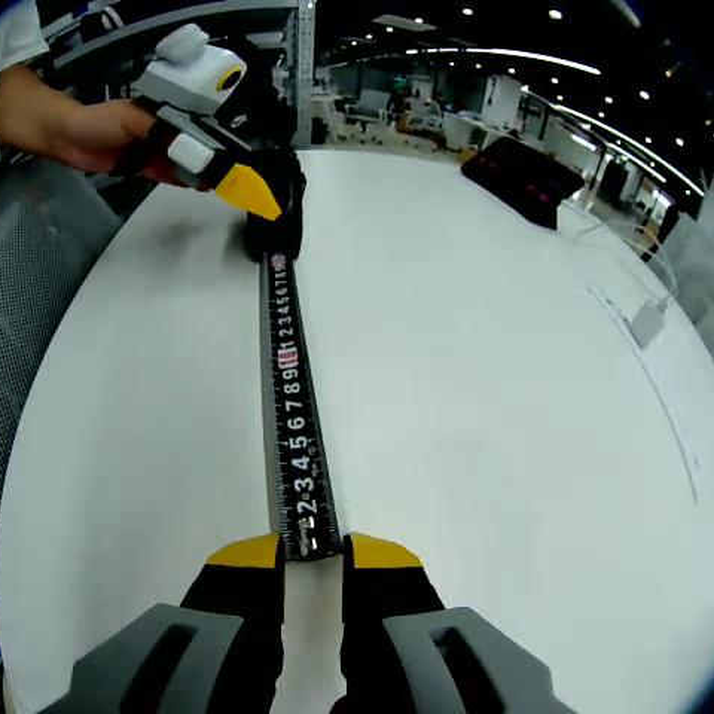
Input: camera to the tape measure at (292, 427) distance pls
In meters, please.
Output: 0.148 m.
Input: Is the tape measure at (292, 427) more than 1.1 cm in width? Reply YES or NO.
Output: YES.
